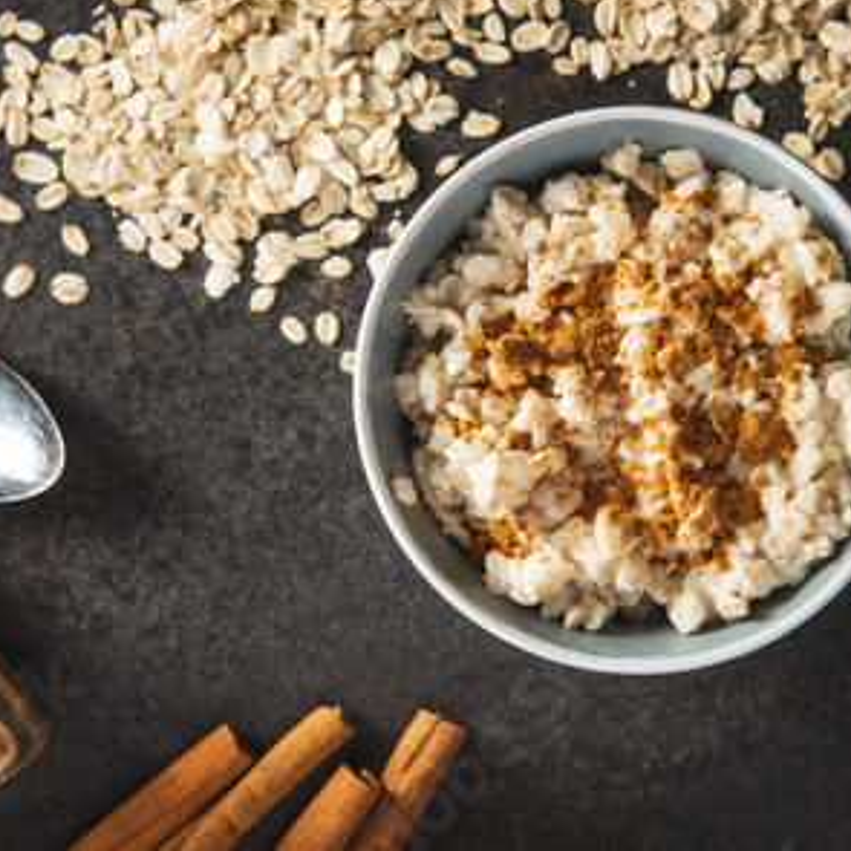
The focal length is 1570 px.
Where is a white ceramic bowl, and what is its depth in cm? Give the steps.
Location: (529, 177)
Endpoints: (615, 108), (633, 673)
Apparent size = √((633 − 615)² + (673 − 108)²) = 565 px
Real size ≈ 12.3 cm
Distance from the camera = focal length × real size / apparent size = 1570 × 12.3 / 565 = 34.2 cm
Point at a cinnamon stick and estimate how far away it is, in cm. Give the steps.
Location: (333, 812)
Endpoints: (278, 849), (370, 774)
Apparent size = √((370 − 278)² + (849 − 774)²) = 119 px
Real size ≈ 2.9 cm
Distance from the camera = focal length × real size / apparent size = 1570 × 2.9 / 119 = 38.3 cm
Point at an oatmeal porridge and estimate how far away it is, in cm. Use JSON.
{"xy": [644, 393], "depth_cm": 33.6}
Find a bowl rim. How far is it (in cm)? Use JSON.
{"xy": [849, 543], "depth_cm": 33.4}
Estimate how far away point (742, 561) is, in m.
0.34
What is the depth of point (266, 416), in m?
0.40
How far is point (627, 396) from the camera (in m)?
0.34
